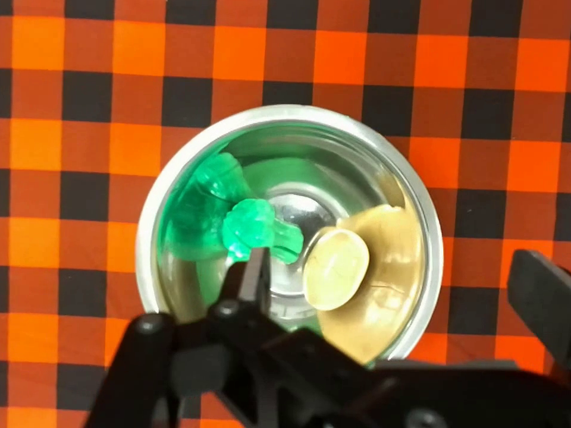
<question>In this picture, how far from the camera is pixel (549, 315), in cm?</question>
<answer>Roughly 13.2 cm</answer>
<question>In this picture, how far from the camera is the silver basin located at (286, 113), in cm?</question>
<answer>Roughly 28.4 cm</answer>
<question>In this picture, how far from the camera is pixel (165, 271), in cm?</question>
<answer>Roughly 31.3 cm</answer>
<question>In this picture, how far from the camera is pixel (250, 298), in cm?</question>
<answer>Roughly 12.3 cm</answer>
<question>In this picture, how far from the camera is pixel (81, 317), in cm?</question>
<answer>Roughly 37.9 cm</answer>
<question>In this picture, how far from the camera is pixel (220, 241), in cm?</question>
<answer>Roughly 35.5 cm</answer>
